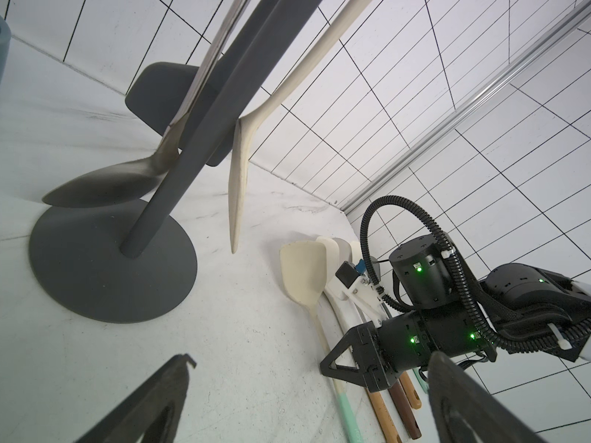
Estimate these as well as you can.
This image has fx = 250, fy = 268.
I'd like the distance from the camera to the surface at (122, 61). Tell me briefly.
Roughly 382 millimeters.
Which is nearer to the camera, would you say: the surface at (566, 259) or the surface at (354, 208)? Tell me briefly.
The nearer one is the surface at (566, 259).
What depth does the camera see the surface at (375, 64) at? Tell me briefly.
Around 542 millimeters.
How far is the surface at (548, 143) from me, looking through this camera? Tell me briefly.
Approximately 604 millimeters.
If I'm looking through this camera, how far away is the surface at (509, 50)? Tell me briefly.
It's roughly 642 millimeters from the lens.
